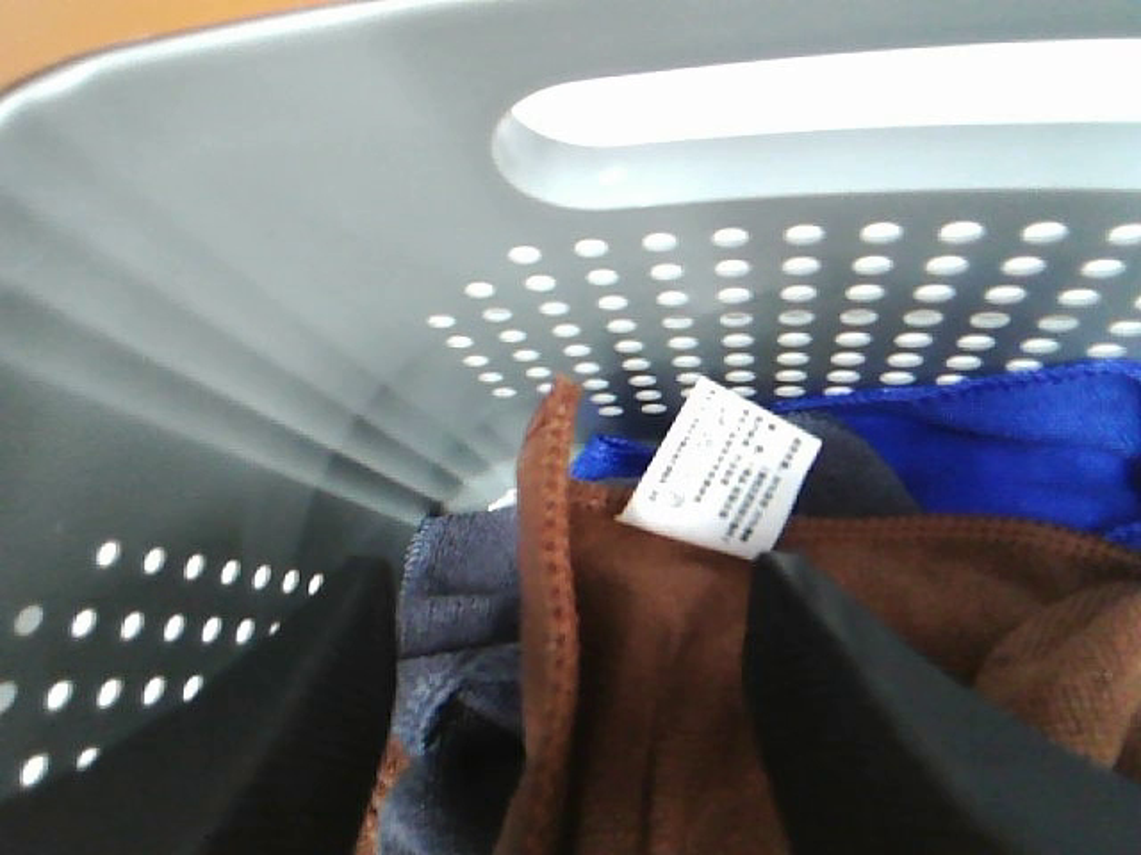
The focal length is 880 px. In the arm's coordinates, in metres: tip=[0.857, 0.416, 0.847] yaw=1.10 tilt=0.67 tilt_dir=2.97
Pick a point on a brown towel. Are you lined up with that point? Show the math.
Brown towel: pixel (660, 677)
Where the gripper would land if lowered vertically: (575, 620)
Offset right in the picture ≈ 0.010 m
Offset up in the picture ≈ -0.008 m
Picture right, in the arm's axes = (cos(yaw), sin(yaw)) = (cos(1.10), sin(1.10)) = (0.454, 0.891)
Picture up, in the arm's axes = (-sin(yaw), cos(yaw)) = (-0.891, 0.454)
Move = offset right × picture right + offset up × picture up = 0.010 × (0.454, 0.891) + (-0.008) × (-0.891, 0.454) = (0.012, 0.005) m
New position = tip + move = (0.857, 0.416) + (0.012, 0.005) = (0.869, 0.421) m
Length of the move = √(0.012² + 0.005²) = 0.013 m
Lined up (within 0.02 m)? 0.013 < 0.02, so yes
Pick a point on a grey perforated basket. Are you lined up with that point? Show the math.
Grey perforated basket: pixel (270, 269)
Where the gripper would land if lowered vertically: (575, 620)
Offset right in the picture ≈ -0.042 m
Offset up in the picture ≈ 0.049 m
Picture right, in the arm's axes = (cos(yaw), sin(yaw)) = (cos(1.10), sin(1.10)) = (0.454, 0.891)
Picture up, in the arm's axes = (-sin(yaw), cos(yaw)) = (-0.891, 0.454)
Move = offset right × picture right + offset up × picture up = -0.042 × (0.454, 0.891) + 0.049 × (-0.891, 0.454) = (-0.063, -0.015) m
New position = tip + move = (0.857, 0.416) + (-0.063, -0.015) = (0.794, 0.401) m
Length of the move = √((-0.063)² + (-0.015)²) = 0.065 m
Lined up (within 0.02 m)? 0.065 ≥ 0.02, so no
